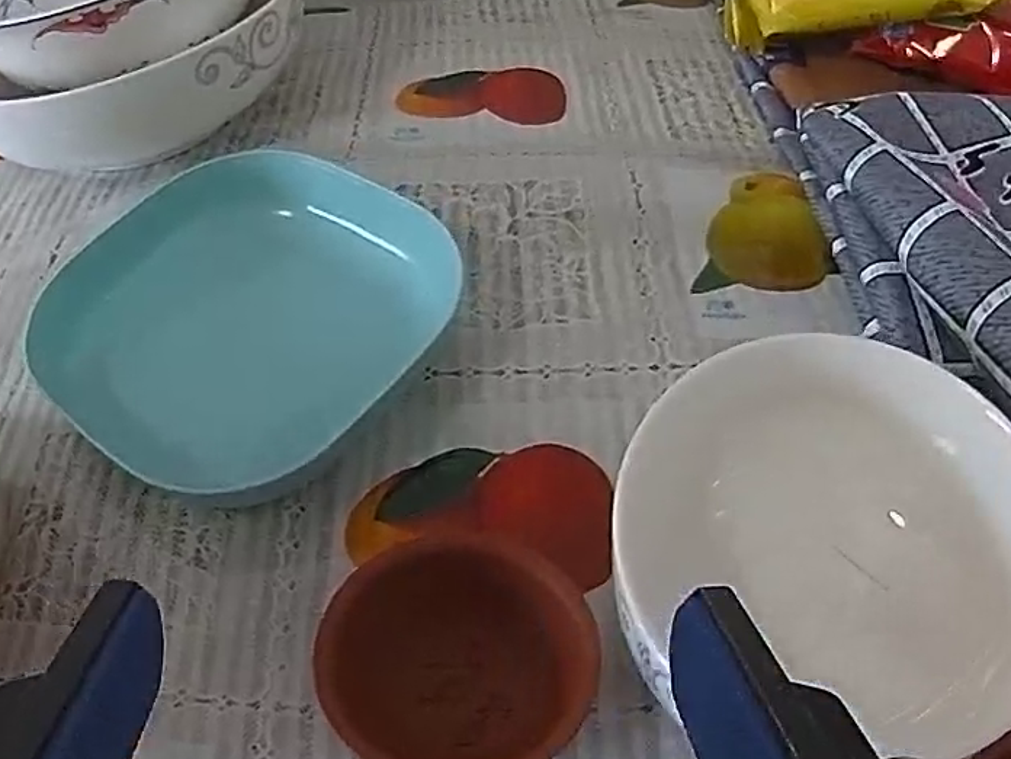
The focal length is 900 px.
**Question:** Between the blue plate at (241, 317) and the image centre, which has the smaller pixel x-coordinate, the centre or the object?
**Answer:** the object

**Question:** In which direction, left or right, would the white dish at (872, 508) travel across the frame if it were brought toward the middle?
**Answer:** left

